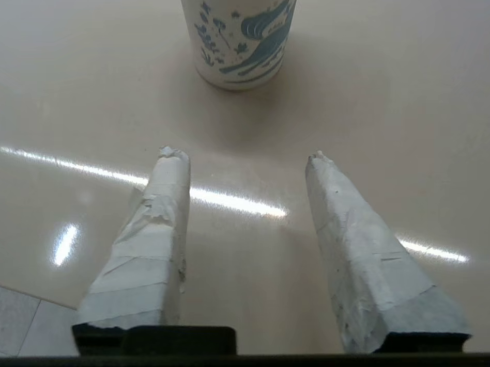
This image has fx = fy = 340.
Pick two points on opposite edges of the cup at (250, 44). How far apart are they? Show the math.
Physical size ≈ 5.0 cm
Opposite edges: (192, 44), (286, 44)
Apparent size = 286 - 192 = 94 px
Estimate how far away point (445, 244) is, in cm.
15.9
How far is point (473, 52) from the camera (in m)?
0.201
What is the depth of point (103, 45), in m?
0.220
